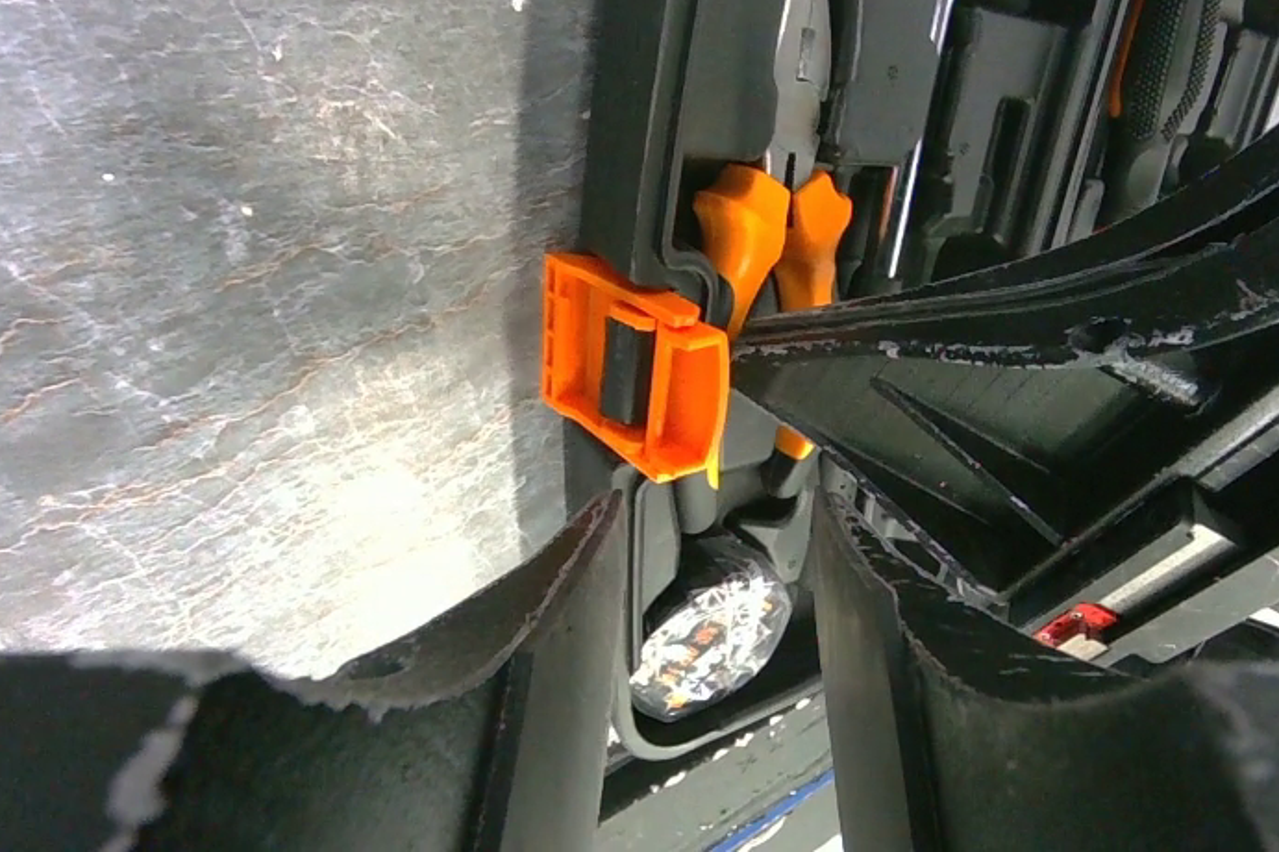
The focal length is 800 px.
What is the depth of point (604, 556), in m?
0.114
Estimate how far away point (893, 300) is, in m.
0.173
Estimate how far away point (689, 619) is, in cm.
21.1
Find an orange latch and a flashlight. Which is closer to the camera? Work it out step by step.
Orange latch: pixel (635, 360), depth ≈ 16.5 cm
Flashlight: pixel (709, 632), depth ≈ 21.8 cm
Comparison: 16.5 < 21.8
Closer: orange latch
